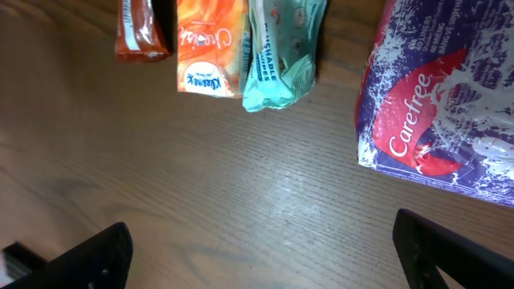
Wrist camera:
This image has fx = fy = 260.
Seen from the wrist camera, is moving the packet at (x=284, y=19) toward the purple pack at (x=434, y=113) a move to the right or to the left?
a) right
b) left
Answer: a)
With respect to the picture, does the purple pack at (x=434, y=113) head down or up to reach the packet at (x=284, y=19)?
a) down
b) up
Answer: b)
